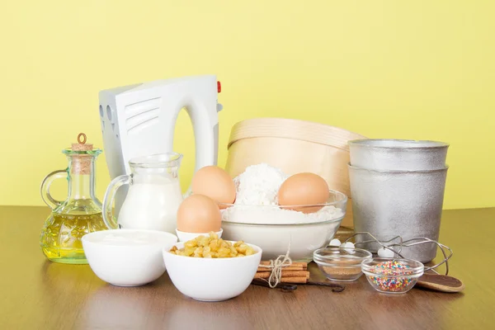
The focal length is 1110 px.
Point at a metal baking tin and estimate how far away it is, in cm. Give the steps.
Position in the image: (398, 154)
Edges: (350, 153), (446, 155)
Size in the image = √((446 − 350)² + (155 − 153)²) = 96 px
Physical size ≈ 11.1 cm
Depth = focal length × physical size / size in the image = 1110 × 11.1 / 96 = 128.3 cm
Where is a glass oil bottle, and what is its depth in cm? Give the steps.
Position in the image: (73, 207)
Edges: (61, 261), (84, 134)
Size in the image = √((84 − 61)² + (261 − 134)²) = 129 px
Physical size ≈ 14.8 cm
Depth = focal length × physical size / size in the image = 1110 × 14.8 / 129 = 127.3 cm
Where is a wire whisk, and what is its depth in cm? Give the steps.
Position in the image: (406, 244)
Edges: (350, 236), (451, 256)
Size in the image = √((451 − 350)² + (256 − 236)²) = 103 px
Physical size ≈ 12.0 cm
Depth = focal length × physical size / size in the image = 1110 × 12.0 / 103 = 129.3 cm
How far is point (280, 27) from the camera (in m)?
1.769
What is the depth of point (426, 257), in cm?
130.0
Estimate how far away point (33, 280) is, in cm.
120.2
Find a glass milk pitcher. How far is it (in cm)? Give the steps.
Position in the image: (147, 195)
Edges: (115, 228), (181, 154)
Size in the image = √((181 − 115)² + (228 − 154)²) = 99 px
Physical size ≈ 11.1 cm
Depth = focal length × physical size / size in the image = 1110 × 11.1 / 99 = 124.5 cm
